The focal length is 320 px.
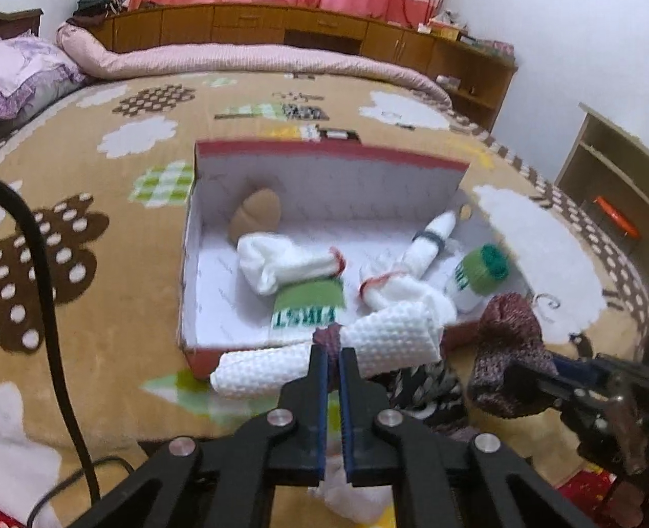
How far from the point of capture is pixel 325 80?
36.51 inches

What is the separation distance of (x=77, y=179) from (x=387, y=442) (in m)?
0.51

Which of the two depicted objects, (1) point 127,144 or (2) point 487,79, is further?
(2) point 487,79

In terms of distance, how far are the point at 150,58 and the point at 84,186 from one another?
88.2 centimetres

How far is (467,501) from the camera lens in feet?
0.18

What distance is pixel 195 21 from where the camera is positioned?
1.57 m

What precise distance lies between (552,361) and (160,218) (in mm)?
368

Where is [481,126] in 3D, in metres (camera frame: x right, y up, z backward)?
(1.123, 0.996, -1.893)

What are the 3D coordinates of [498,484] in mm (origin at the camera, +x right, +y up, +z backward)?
(37, -47, -47)

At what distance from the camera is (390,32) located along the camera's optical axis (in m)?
1.86

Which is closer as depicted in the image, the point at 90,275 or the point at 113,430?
the point at 113,430

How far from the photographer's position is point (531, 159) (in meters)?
1.56

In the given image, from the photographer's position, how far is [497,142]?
0.78 m

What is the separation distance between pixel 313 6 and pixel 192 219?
259.9cm

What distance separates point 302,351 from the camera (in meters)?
0.12

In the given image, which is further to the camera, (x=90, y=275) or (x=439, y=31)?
(x=439, y=31)

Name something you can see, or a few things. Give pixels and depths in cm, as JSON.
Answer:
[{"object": "red cardboard box", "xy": [321, 149], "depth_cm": 26.6}, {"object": "white waffle-knit rolled sock", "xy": [392, 339], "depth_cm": 12.7}]

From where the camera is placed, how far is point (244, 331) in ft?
0.73
